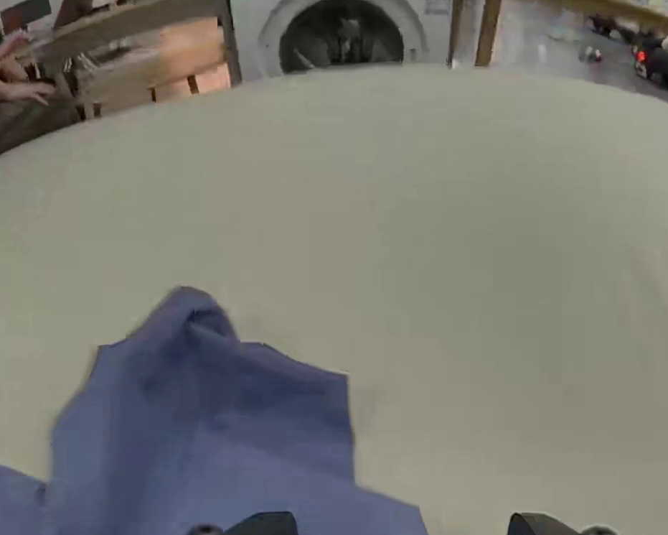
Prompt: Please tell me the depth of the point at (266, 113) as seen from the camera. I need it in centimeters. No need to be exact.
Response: 52 cm, roughly.

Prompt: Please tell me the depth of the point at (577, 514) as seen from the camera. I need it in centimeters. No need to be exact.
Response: 14 cm, roughly.

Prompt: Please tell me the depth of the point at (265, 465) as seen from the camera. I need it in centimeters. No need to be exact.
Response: 16 cm, roughly.

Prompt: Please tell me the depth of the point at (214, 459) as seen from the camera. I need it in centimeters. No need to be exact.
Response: 17 cm, roughly.

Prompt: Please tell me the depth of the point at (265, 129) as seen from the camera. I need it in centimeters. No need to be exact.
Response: 48 cm, roughly.

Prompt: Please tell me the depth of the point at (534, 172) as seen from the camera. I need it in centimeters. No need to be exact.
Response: 36 cm, roughly.

